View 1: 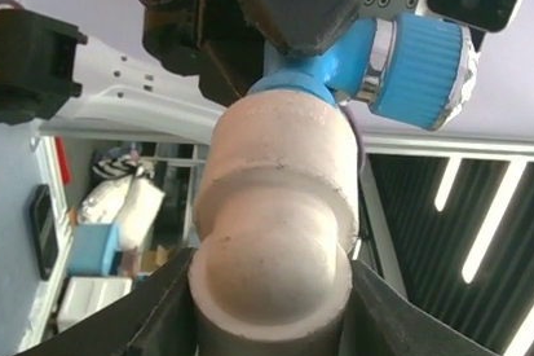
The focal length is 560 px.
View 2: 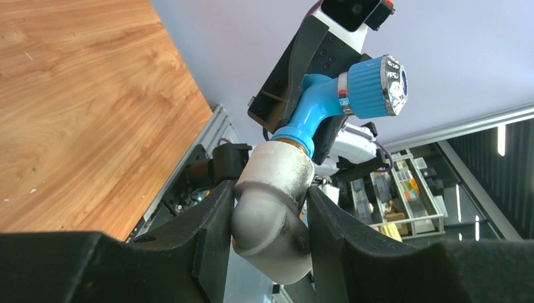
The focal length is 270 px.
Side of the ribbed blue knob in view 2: right.
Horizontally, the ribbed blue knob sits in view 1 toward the right.
